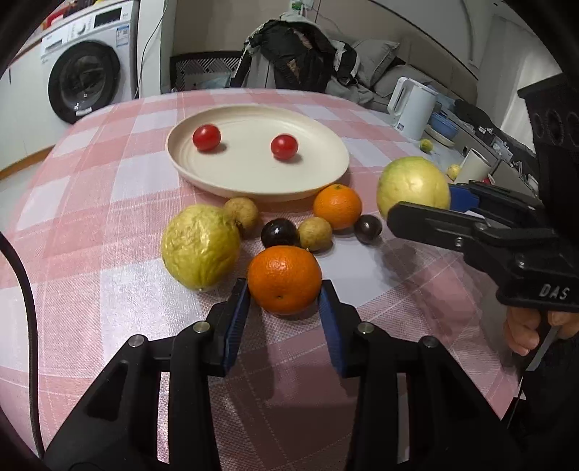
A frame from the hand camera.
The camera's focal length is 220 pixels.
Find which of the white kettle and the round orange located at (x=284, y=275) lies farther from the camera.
The white kettle
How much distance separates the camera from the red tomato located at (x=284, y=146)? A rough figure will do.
9 inches
